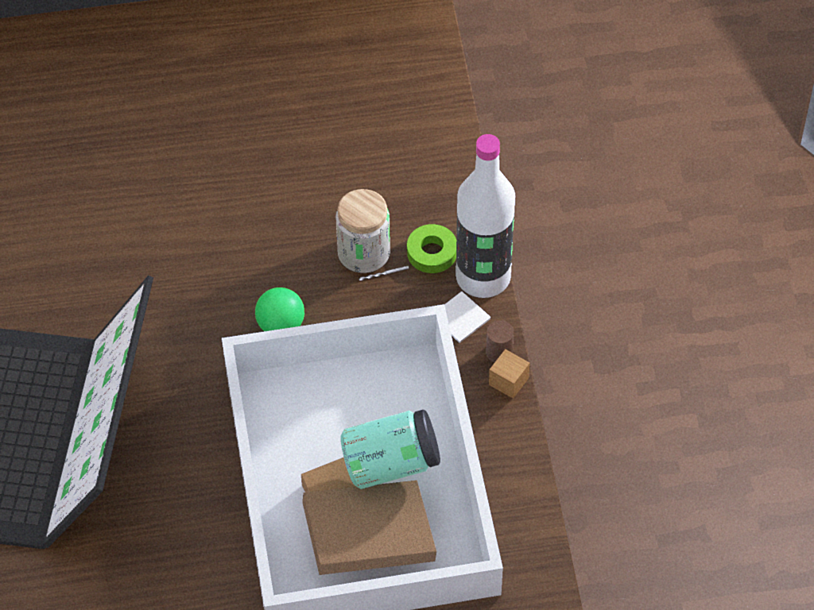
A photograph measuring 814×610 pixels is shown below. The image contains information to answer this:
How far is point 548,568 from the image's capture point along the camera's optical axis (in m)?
3.09

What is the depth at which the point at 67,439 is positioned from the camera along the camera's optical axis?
125.42 inches

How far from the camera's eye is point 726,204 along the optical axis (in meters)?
4.49

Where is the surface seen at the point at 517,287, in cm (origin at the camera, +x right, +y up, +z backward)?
(20.0, 3.3, -438.8)

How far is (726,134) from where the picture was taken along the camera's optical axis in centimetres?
457.7

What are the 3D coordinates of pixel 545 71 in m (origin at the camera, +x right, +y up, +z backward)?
(0.268, 0.451, -4.663)

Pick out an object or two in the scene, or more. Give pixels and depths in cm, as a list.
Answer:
- box (368, 527): 305.1 cm
- bottle (485, 225): 317.4 cm

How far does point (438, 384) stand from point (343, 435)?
0.22 metres

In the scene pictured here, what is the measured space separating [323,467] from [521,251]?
1.37 m

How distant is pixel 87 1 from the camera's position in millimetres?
3597

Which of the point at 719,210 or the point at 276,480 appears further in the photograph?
the point at 719,210

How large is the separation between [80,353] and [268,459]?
0.30m

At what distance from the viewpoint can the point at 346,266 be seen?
3337mm

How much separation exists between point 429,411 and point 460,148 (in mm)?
443

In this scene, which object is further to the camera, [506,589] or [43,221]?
[43,221]

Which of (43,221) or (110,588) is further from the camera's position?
(43,221)

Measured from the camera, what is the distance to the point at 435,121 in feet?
11.44

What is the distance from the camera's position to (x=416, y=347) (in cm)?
327.2
